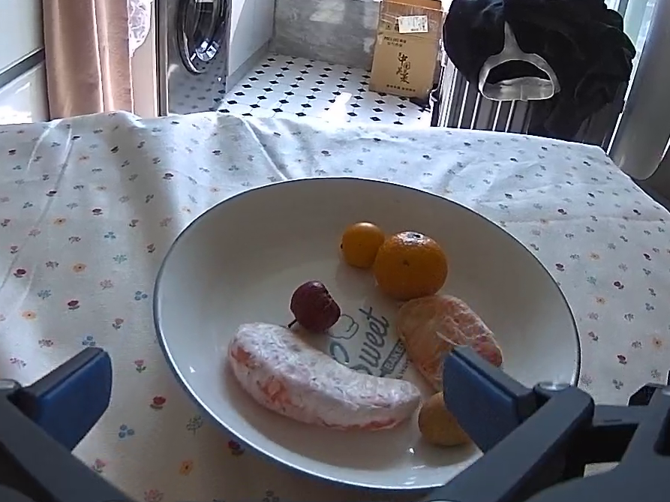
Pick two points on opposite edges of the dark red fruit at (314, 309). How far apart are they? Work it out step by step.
Real size ≈ 2.6 cm
Opposite edges: (299, 286), (328, 329)
Size in pixels = √((328 − 299)² + (329 − 286)²) = 52 px
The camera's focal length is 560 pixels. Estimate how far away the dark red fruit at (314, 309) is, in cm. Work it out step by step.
Depth = focal length × real size ÷ size in pixels = 560 × 2.6 ÷ 52 = 28.0 cm
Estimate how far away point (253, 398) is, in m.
0.232
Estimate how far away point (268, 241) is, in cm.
31.4
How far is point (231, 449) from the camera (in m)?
0.225
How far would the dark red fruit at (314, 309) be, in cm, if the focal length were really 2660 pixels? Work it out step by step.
Depth = focal length × real size ÷ size in pixels = 2660 × 2.6 ÷ 52 = 133.0 cm
